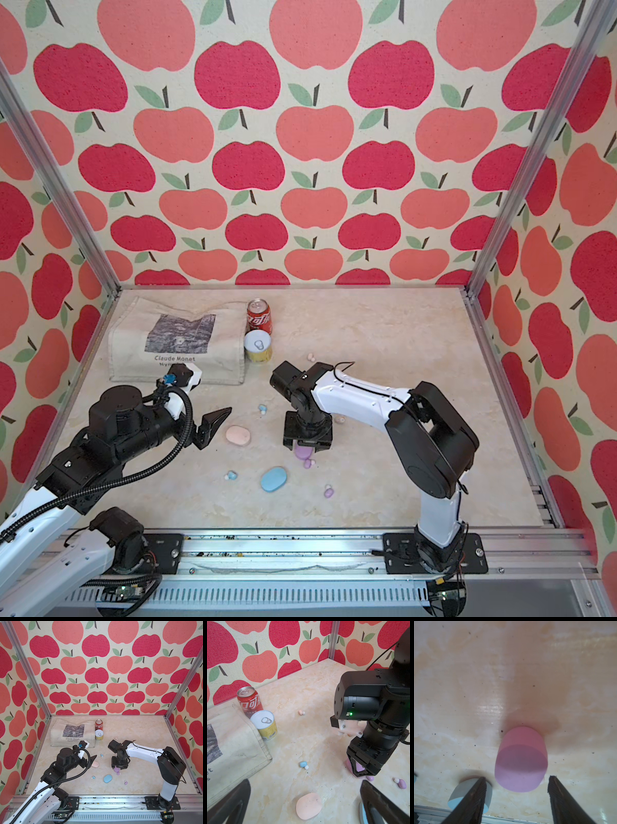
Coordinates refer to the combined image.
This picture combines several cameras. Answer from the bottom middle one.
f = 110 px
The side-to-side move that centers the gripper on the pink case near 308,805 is 0.3 in right.
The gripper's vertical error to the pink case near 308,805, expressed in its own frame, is 7.1 in down.
